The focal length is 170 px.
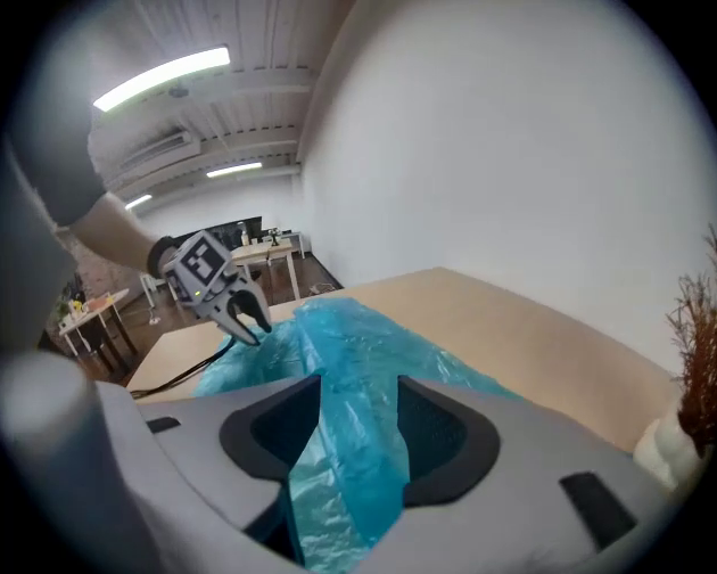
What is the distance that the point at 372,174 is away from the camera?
1.011 m

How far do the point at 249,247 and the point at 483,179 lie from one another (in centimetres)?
220.4

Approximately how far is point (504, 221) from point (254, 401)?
2.110ft

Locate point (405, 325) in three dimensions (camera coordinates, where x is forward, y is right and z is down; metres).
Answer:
(0.339, 0.097, 0.078)

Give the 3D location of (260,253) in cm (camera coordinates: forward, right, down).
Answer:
(146.7, -92.2, -31.6)

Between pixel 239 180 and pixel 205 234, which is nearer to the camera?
pixel 205 234

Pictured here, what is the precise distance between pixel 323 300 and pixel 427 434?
1.285 feet

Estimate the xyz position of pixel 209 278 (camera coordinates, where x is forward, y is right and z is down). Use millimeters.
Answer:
(196, -207, -12)

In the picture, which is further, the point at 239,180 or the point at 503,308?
the point at 239,180

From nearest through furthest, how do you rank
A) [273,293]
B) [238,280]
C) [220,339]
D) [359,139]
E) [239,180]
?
[238,280]
[220,339]
[359,139]
[273,293]
[239,180]

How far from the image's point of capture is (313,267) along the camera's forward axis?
354.2 centimetres

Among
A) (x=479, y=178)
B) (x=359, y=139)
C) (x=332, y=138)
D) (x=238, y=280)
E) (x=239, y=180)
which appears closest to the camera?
(x=238, y=280)

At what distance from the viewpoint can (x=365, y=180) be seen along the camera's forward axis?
111.1 cm

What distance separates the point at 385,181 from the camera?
917mm

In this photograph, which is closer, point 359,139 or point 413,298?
point 413,298

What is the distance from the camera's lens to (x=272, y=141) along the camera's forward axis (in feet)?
8.783

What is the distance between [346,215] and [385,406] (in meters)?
1.643

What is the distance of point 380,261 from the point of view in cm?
118.2

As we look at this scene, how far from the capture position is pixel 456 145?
458 mm

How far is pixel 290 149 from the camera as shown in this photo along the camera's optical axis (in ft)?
11.770

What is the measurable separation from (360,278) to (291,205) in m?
3.934

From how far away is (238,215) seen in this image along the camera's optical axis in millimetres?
3927

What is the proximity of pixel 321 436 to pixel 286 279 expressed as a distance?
10.467ft
